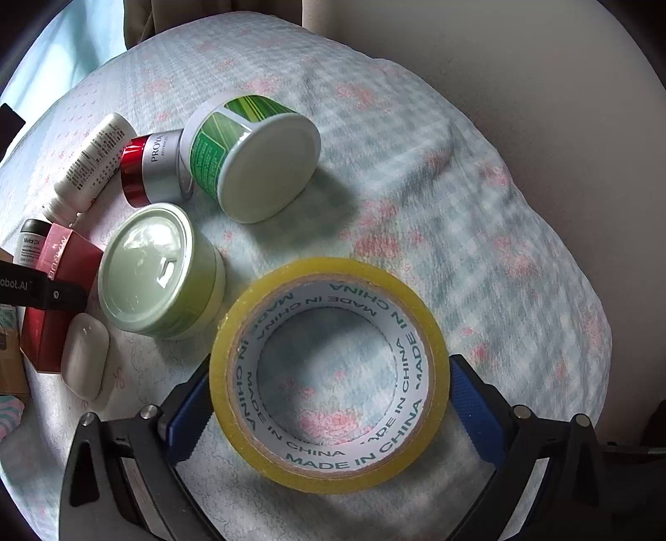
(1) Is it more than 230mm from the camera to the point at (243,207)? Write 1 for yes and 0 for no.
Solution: 0
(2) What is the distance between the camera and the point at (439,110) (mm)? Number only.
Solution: 207
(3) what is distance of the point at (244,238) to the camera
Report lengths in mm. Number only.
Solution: 141
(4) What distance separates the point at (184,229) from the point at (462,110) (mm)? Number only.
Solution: 458
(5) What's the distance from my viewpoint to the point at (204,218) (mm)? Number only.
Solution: 146
